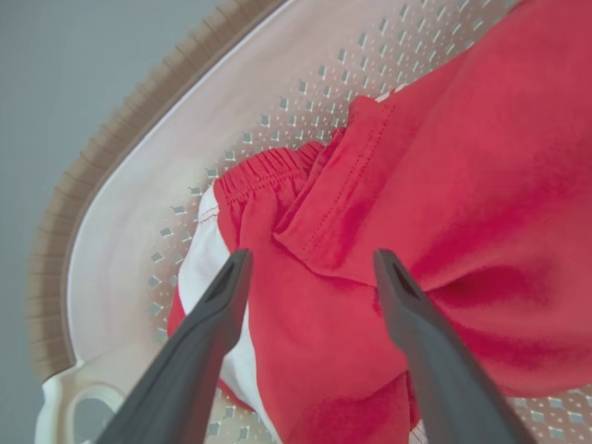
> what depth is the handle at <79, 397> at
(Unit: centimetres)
About 12.0 centimetres
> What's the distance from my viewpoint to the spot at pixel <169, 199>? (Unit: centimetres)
About 17.0 centimetres
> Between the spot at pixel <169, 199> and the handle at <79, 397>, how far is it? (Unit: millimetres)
About 97 millimetres
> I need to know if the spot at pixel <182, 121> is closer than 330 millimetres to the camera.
Yes
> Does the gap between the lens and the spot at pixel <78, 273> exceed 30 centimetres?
No
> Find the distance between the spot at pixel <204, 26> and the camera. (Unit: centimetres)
About 12.1 centimetres
